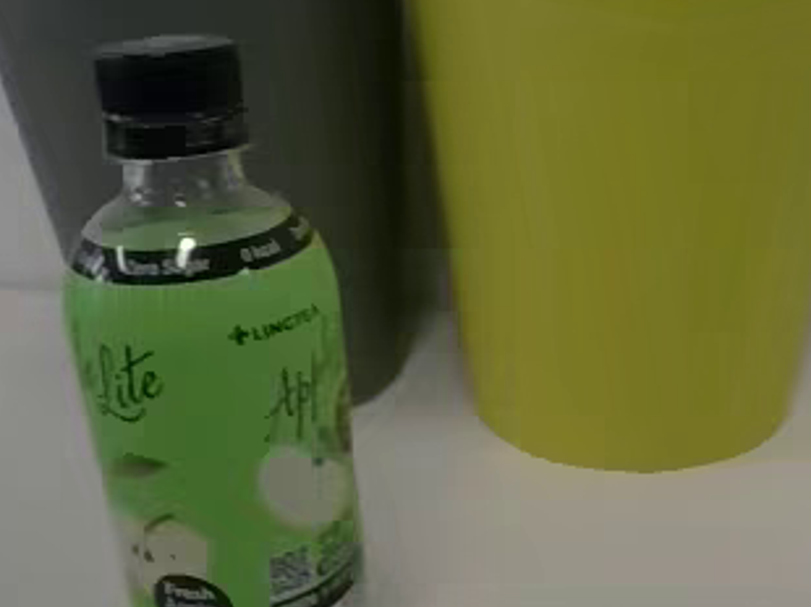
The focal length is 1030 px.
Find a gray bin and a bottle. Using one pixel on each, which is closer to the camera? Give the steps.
Gray bin: pixel (315, 17), depth ≈ 40.4 cm
Bottle: pixel (205, 344), depth ≈ 21.8 cm
Depths: 21.8 < 40.4
Closer: bottle
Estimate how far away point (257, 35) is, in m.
0.394
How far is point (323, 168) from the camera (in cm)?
43.8
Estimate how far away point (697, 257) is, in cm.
39.9
